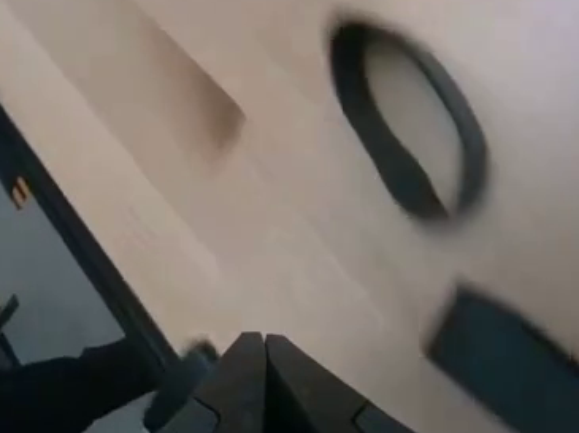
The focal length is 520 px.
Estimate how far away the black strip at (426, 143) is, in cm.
14.0
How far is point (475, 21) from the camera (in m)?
0.122
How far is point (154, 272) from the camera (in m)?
0.209
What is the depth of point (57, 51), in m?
0.228
